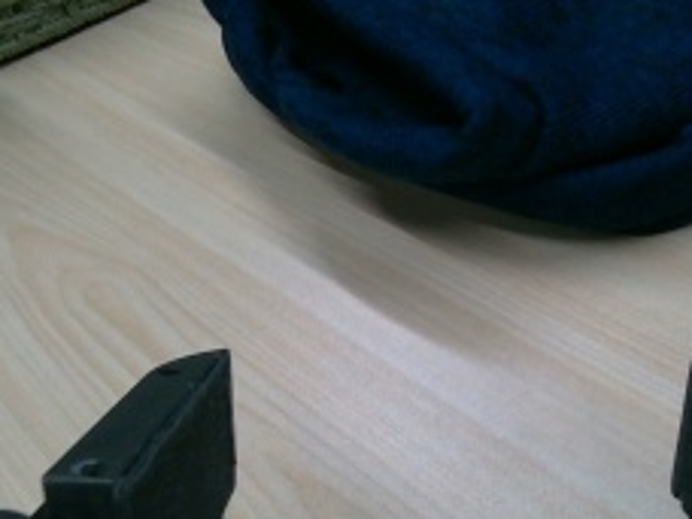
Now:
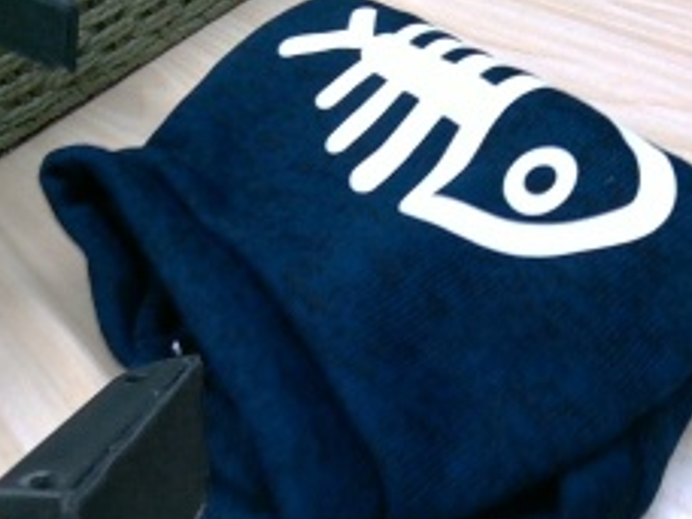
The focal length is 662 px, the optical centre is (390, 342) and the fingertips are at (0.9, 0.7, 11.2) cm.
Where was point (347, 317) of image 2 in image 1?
[485, 10]
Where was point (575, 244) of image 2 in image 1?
out of view
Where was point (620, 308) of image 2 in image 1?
out of view
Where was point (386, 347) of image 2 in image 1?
[522, 32]
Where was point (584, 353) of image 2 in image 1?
out of view
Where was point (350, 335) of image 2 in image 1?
[489, 21]
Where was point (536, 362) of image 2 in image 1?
[651, 40]
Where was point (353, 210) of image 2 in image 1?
out of view
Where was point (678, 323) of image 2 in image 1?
out of view
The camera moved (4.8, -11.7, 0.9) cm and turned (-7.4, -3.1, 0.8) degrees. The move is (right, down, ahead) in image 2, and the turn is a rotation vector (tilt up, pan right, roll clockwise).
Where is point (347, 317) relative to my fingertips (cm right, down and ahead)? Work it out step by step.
Same point in image 1: (485, 10)
Lens distortion: small
With the camera's turn undone = (485, 10) rotated by (7.4, 3.1, -0.8) degrees = (525, -111)
Shift in y = -111 − 317 = -428 px
Pixels from centre = -111 − 342 = -453 px
Depth = (focal length × move down − pixels from centre × move ahead) / shift = (662 × (-11.7) − (-453) × 0.9) / (-428) = (-7745.4 − (-407.7)) / (-428) = -7337.7 / (-428) = 17.1 cm
Right of the camera = (x − centre x) × depth / focal length = (347 − 390) × 17.1 / 662 = -1.1 cm
Down from the camera = (y − centre y) × depth / focal length = (317 − 342) × 17.1 / 662 = -0.6 cm
Offset = (right, down, depth) − fingertips = (-1.1, -0.6, 17.1) − (0.9, 0.7, 11.2) = (-2.0, -1.3, 5.9) cm
Between the fingers? no
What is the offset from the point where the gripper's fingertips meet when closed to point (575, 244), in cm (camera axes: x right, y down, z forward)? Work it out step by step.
Same point in image 1: out of view, so can't triangulate
Depth by eye ≈ 17.2 cm
Right of the camera = (x − centre x) × depth / focal length = (575 − 390) × 17.2 / 662 = 4.8 cm
Down from the camera = (y − centre y) × depth / focal length = (244 − 342) × 17.2 / 662 = -2.5 cm
Offset = (right, down, depth) − fingertips = (4.8, -2.5, 17.2) − (0.9, 0.7, 11.2) = (3.9, -3.2, 6.0) cm
Between the fingers? no
